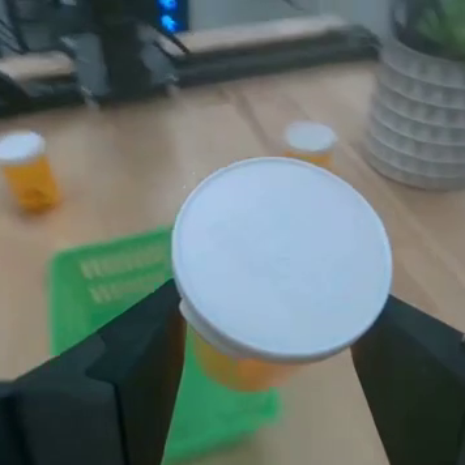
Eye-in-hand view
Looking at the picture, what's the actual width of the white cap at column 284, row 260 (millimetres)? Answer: ~45 mm
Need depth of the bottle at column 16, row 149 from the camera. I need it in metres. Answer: ~0.371 m
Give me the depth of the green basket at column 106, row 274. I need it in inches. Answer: ~12.2 in
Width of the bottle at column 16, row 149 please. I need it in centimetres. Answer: ~4.0 cm
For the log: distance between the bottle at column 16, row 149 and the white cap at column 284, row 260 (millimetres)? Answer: ~355 mm
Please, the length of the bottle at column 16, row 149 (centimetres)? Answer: ~7.5 cm
